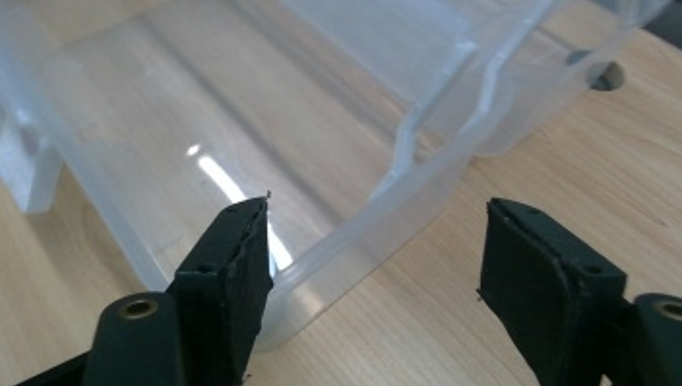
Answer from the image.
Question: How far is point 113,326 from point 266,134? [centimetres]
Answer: 25.0 cm

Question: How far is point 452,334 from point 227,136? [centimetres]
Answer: 19.9 cm

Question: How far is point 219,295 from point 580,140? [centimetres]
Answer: 32.2 cm

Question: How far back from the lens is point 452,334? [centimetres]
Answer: 23.4 cm

